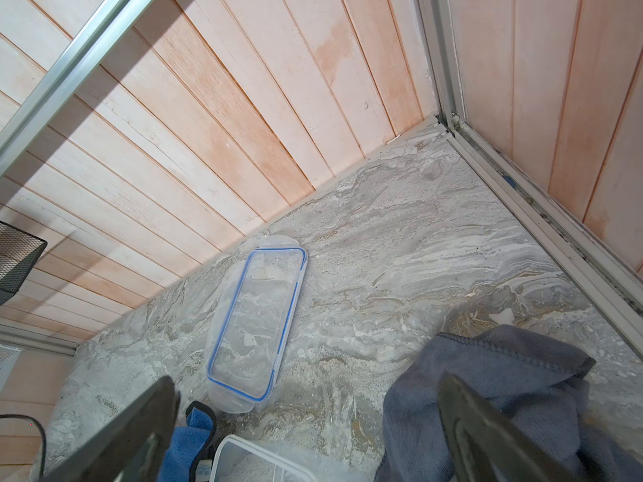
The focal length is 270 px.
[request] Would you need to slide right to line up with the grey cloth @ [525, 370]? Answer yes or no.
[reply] Yes
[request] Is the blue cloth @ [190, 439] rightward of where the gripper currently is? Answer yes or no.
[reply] No
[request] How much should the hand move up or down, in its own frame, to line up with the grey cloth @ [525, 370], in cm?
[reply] Down by 8.7 centimetres
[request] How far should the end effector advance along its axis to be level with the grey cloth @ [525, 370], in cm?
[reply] 7.9 centimetres
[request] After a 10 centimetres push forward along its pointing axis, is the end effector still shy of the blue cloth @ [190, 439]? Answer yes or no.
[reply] Yes
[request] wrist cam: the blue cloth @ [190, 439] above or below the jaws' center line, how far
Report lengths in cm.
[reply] Down by 31.0 centimetres
